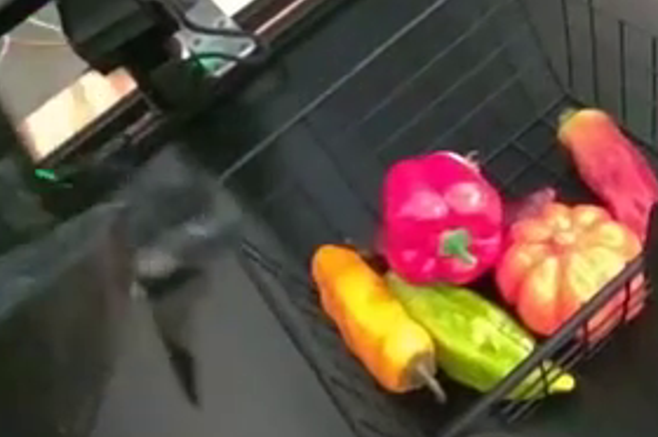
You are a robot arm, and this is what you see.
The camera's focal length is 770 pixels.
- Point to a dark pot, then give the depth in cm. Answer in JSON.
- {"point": null, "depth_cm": null}
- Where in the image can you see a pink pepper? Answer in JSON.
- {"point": [440, 219]}
